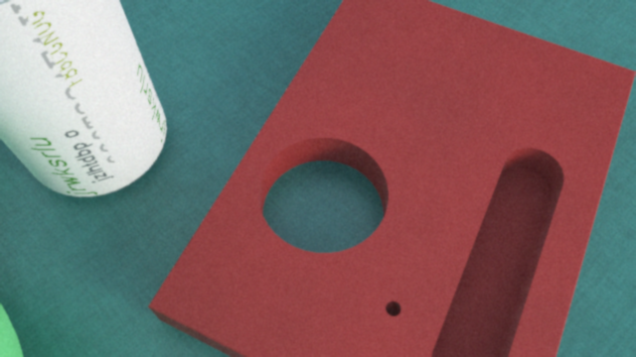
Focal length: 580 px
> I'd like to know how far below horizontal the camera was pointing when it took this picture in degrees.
61 degrees.
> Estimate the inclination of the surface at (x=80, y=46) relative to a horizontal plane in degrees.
90 degrees.
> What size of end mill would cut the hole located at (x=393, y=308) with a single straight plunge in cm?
0.6 cm.
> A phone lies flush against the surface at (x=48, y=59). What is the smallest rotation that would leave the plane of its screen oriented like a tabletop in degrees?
90 degrees.
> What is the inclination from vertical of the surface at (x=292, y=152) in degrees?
0 degrees.
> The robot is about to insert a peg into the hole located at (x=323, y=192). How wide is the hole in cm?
5.5 cm.
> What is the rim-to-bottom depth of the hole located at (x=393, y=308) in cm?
0.9 cm.
